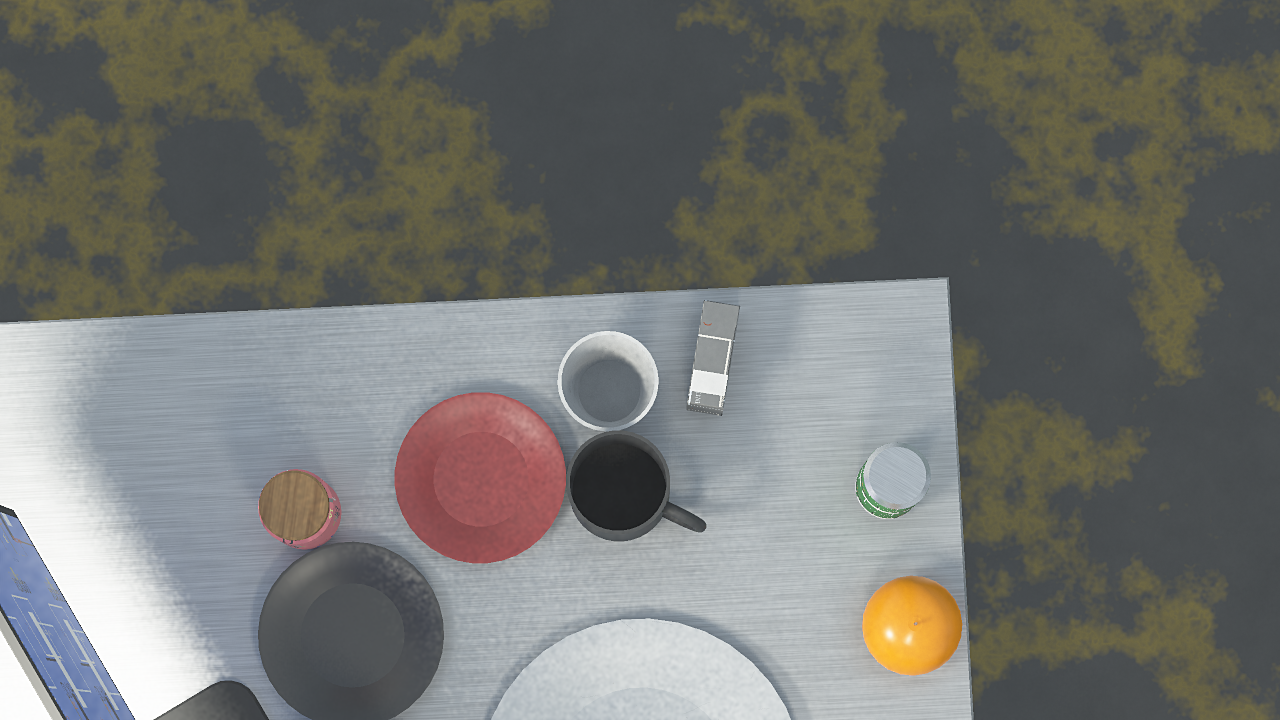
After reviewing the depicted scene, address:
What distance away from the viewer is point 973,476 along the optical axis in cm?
375.1

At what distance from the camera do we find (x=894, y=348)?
3.15 metres

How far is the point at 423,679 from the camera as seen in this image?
310.4 centimetres

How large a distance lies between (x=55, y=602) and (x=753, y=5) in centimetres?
115.8

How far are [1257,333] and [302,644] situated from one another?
44.19 inches

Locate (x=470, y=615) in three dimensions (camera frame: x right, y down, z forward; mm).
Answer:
(-139, 209, 3128)

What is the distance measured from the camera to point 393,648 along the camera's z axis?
312.1 cm

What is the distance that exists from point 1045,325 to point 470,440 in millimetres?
833

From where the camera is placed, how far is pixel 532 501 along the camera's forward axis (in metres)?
3.13

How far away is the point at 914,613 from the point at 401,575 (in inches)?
16.51

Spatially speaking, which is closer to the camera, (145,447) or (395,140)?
(145,447)

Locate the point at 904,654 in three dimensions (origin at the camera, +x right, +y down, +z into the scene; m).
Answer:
(0.211, 0.235, 3.056)

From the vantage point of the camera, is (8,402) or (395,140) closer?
(8,402)

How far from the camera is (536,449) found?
313.0cm

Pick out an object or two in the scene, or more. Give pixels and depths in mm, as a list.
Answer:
- cup [608, 381]: 3143 mm
- jar [299, 509]: 3033 mm

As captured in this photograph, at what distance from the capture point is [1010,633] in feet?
12.25

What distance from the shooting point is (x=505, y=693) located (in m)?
3.10

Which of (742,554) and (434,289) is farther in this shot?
(434,289)
